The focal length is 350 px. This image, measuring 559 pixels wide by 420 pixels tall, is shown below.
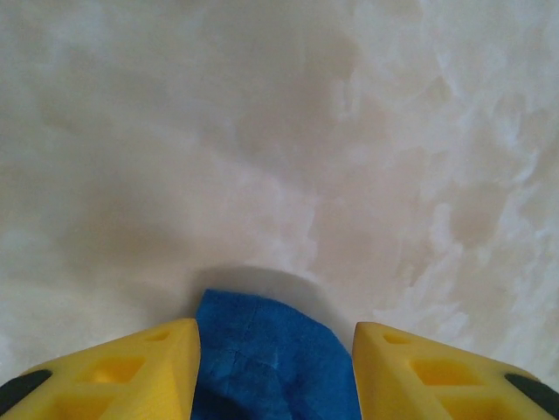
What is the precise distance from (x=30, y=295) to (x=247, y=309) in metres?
0.064

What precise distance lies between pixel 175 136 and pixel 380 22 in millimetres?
82

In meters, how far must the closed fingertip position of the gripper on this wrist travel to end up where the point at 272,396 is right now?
0.036

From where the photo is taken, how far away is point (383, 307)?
0.157 meters

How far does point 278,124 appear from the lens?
11.4 centimetres

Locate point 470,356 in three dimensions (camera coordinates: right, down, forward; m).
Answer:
(0.041, 0.030, 0.071)

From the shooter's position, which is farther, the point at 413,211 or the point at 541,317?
the point at 541,317

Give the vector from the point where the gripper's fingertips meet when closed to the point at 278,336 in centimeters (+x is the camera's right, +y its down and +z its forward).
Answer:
(0.1, 0.9, 2.6)

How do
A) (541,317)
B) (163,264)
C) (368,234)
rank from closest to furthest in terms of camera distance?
(163,264)
(368,234)
(541,317)

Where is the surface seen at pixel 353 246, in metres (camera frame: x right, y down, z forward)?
(0.032, 0.014, 0.140)

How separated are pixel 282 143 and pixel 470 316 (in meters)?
0.150

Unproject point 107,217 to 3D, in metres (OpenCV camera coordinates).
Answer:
(-0.048, 0.001, 0.100)

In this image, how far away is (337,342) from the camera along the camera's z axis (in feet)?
0.434

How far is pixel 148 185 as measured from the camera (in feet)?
0.334

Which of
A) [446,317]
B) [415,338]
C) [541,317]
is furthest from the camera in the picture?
[541,317]

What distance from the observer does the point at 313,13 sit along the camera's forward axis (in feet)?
0.358

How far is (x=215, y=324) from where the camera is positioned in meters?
0.113

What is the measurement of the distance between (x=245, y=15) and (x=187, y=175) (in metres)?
0.051

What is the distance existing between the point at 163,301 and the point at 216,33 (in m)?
0.084

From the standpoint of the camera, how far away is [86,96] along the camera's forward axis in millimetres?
90

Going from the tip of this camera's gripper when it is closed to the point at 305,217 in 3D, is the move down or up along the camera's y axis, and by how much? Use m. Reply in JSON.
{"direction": "up", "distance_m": 0.033}

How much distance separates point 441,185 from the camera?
15.2 cm

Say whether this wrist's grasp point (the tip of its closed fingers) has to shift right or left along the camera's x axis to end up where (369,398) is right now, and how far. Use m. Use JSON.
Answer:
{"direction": "right", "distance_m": 0.022}

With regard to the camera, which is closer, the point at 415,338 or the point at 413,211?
the point at 415,338

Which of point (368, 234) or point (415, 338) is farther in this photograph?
point (368, 234)

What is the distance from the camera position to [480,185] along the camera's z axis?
0.536 ft

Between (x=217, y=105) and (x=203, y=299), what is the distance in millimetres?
63
